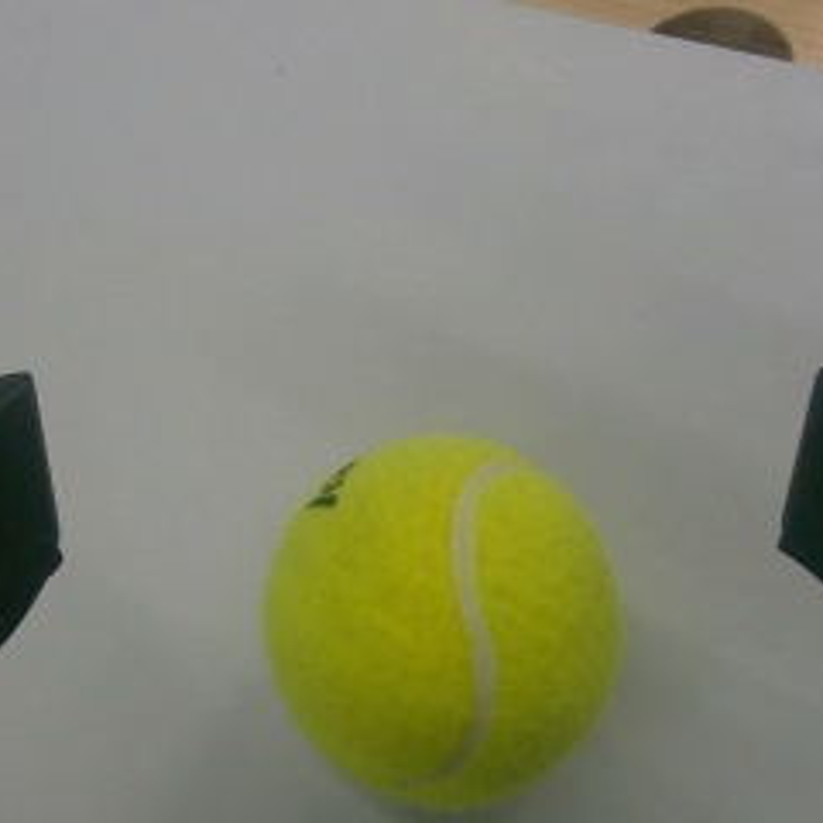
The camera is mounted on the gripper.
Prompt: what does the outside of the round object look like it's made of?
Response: It looks like fuzzy felt.

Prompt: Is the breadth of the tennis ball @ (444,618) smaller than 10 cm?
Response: yes

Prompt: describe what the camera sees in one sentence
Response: A yellow-green tennis ball sits on a plain light grey surface between two dark gripper fingers, with a bit of wood-coloured surface and a dark rounded shape at the top right.

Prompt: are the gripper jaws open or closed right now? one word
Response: Open

